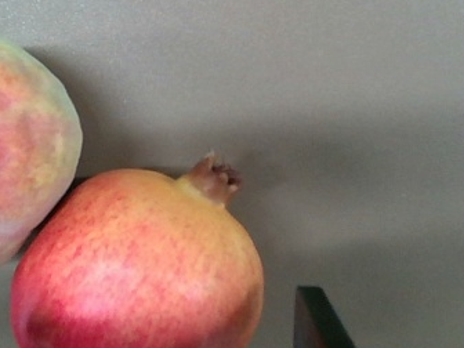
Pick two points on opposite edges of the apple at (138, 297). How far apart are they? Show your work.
Real size ≈ 7.5 cm
Endpoints: (12, 318), (262, 277)
Apparent size = √((262 - 12)² + (318 - 277)²) = 253 px
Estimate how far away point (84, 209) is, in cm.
15.7
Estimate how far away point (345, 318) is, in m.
0.20
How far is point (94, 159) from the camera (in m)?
0.20
